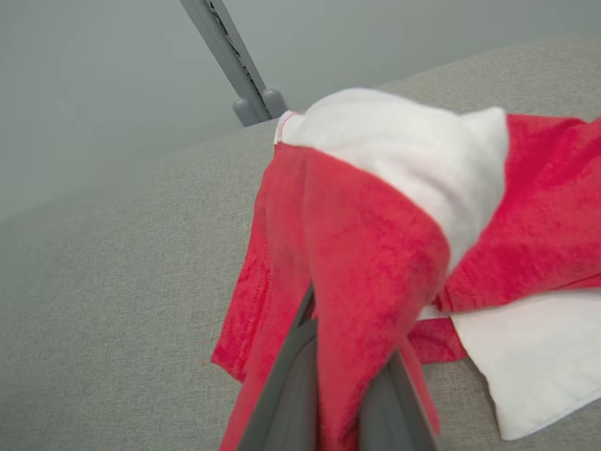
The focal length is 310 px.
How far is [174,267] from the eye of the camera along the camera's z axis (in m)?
0.286

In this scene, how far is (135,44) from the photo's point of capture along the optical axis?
24.60 inches

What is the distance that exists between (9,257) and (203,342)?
0.383 meters

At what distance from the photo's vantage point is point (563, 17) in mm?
543

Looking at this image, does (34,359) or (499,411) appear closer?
(499,411)

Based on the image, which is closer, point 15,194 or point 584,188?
point 584,188

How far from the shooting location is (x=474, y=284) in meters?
0.154

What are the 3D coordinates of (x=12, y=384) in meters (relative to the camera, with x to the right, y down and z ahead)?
(-0.264, 0.145, 0.286)

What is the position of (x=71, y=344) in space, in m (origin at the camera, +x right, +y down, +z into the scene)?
(-0.203, 0.106, 0.282)

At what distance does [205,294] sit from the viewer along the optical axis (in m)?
0.254

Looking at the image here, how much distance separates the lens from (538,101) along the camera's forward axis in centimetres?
25.2

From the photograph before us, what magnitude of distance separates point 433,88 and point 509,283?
23.6 cm

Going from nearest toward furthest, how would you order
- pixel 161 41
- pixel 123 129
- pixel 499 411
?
pixel 499 411, pixel 161 41, pixel 123 129

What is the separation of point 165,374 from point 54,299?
0.615ft

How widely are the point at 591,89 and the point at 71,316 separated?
51.5cm

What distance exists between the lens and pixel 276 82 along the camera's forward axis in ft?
2.209

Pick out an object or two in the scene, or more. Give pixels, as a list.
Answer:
- garment (372, 250)

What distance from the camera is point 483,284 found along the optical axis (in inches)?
6.05
